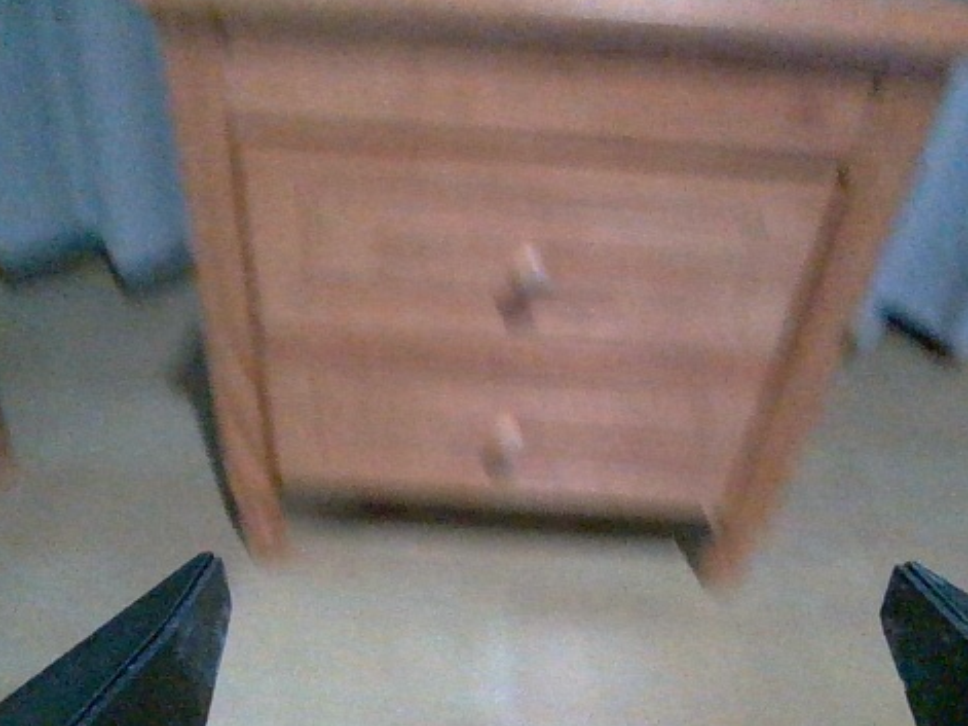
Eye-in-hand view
How far must the arm move sideways so the gripper is aligned with the drawer @ [288, 77]?
(1) right by 11.5 centimeters
(2) left by 11.5 centimeters
(2) left by 11.5 centimeters
What's the camera depth reading for the drawer @ [288, 77]?
(1) 46.2 centimeters
(2) 21.5 centimeters
(1) 46.2 centimeters
